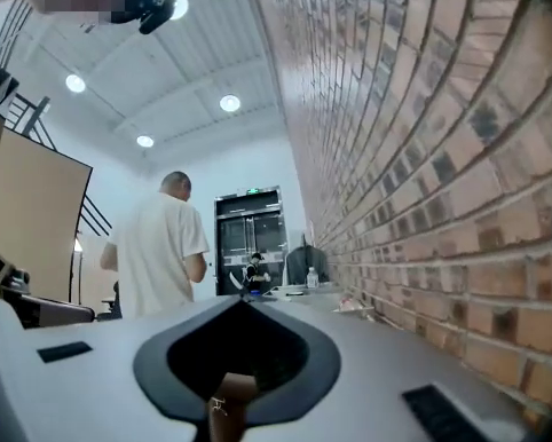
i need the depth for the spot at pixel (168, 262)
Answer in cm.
69.1 centimeters

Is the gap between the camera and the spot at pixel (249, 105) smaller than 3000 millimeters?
no

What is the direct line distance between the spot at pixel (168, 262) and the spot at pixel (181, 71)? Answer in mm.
5009 millimeters

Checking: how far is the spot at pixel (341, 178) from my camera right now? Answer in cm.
85.2 centimeters

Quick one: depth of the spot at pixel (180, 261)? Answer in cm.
73.2 centimeters

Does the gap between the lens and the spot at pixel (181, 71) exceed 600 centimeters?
no

